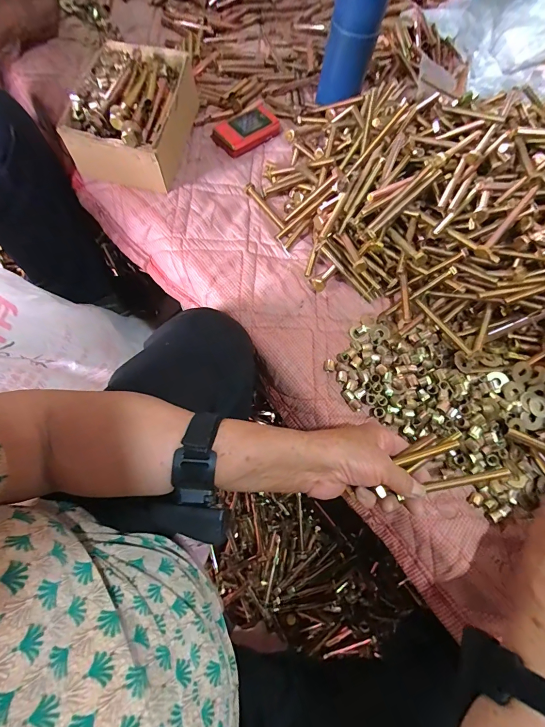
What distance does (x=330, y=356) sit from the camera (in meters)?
0.422

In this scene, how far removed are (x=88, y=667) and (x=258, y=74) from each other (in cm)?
82.2

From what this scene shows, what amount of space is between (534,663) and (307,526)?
1.290 feet

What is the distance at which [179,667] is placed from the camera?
289 mm

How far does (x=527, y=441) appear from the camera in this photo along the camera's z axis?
1.253 ft

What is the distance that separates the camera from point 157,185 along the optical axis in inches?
18.76

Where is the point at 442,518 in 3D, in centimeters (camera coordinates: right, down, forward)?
(18.2, 16.6, 36.5)

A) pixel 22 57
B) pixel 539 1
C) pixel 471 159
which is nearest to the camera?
pixel 471 159

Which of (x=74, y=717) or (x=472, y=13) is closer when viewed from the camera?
(x=74, y=717)

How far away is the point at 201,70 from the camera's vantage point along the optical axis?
1.920 feet

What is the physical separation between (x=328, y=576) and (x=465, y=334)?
46.2cm

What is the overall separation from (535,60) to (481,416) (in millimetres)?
731

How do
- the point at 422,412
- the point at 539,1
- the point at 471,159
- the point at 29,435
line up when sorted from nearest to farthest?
the point at 29,435 < the point at 422,412 < the point at 471,159 < the point at 539,1

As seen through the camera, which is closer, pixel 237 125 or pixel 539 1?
pixel 237 125

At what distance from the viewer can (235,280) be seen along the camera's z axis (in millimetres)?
445

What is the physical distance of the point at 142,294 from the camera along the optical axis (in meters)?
0.882

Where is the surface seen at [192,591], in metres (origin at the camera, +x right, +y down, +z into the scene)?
(-0.084, 0.238, 0.356)

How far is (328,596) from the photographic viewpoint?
60.0 cm

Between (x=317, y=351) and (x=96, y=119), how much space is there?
401mm

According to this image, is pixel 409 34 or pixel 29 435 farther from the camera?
pixel 409 34

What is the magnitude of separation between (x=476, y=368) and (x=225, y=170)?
1.472ft

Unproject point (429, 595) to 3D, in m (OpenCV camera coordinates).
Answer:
(0.172, 0.253, 0.372)

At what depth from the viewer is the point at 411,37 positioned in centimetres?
66.9
